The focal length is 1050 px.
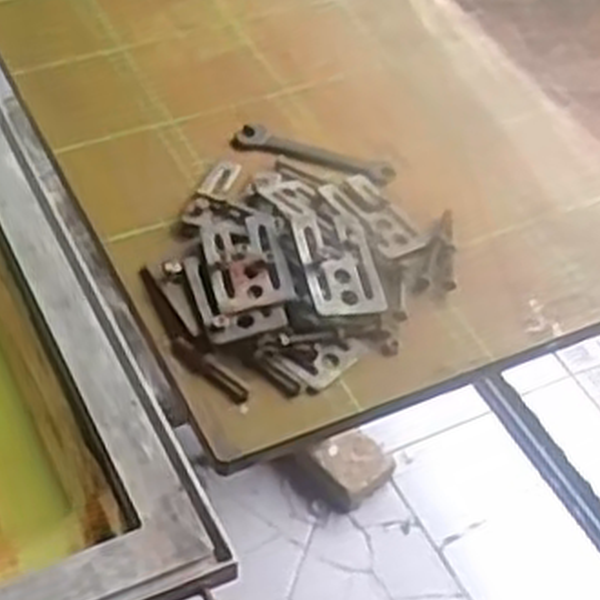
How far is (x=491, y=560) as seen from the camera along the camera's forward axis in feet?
5.362

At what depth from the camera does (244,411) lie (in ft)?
2.141

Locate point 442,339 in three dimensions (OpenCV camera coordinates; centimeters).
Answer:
(9.4, 2.6, 70.4)

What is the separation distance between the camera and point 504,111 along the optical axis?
0.863m

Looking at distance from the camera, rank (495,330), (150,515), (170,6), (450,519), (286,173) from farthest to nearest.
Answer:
(450,519), (170,6), (286,173), (495,330), (150,515)

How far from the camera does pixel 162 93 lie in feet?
2.787

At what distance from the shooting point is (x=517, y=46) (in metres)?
2.642

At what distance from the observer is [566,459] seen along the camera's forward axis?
1751 millimetres

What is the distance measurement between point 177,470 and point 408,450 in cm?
117.6

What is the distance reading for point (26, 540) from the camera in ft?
1.887

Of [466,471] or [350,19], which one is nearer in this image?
[350,19]

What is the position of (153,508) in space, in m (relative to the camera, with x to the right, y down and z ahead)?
(-0.080, 0.114, 0.570)

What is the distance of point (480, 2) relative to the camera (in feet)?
8.584

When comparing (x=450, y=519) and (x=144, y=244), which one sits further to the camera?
(x=450, y=519)

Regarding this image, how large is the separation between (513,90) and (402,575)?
0.922 meters

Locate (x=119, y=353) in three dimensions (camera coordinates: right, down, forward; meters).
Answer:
(-0.110, 0.033, 0.639)

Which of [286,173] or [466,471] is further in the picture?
[466,471]

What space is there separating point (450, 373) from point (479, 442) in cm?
111.8

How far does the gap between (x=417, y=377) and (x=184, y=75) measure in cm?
34.0

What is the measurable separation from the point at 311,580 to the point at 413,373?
39.27 inches

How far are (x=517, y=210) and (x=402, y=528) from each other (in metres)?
0.949

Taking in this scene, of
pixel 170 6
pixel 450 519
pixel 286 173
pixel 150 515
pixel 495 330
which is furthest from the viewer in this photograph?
pixel 450 519

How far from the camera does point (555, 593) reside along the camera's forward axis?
1617 millimetres
